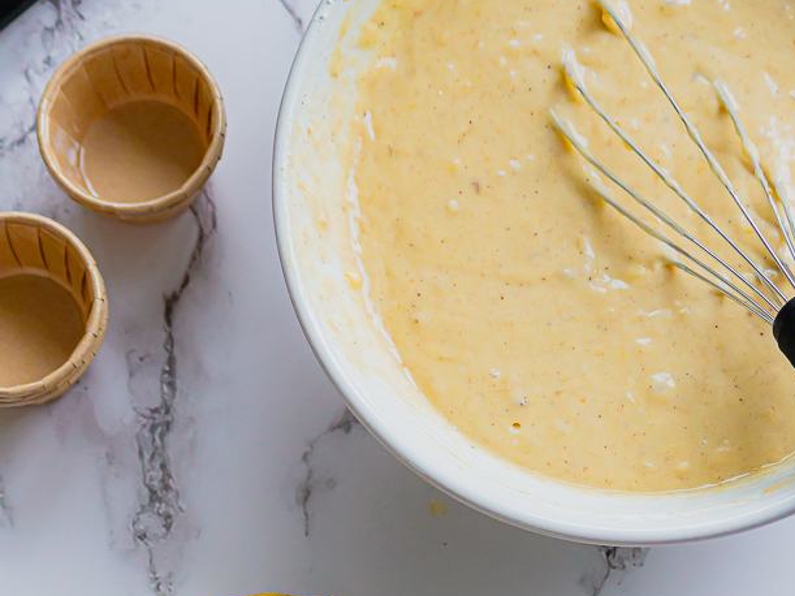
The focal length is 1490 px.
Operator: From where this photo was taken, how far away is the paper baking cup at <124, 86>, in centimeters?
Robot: 51.1cm
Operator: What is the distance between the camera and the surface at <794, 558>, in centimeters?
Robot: 51.1cm
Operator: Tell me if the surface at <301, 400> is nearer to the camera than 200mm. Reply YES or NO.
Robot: NO
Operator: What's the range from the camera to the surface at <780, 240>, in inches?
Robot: 18.5in
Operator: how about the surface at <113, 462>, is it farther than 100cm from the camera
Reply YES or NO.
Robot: NO
